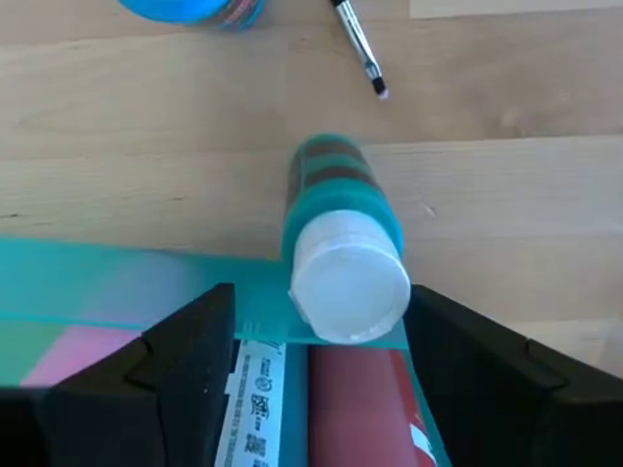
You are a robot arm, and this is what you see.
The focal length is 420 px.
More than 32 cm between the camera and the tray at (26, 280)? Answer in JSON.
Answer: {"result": false}
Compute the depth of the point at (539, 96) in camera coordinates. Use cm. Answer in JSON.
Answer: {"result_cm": 17.4}
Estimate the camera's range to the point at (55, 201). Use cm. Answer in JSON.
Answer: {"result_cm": 18.8}
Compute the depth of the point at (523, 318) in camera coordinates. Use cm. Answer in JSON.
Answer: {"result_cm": 21.7}
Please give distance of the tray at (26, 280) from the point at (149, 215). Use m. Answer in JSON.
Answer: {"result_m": 0.057}
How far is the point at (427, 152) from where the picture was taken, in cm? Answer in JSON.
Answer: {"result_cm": 18.2}
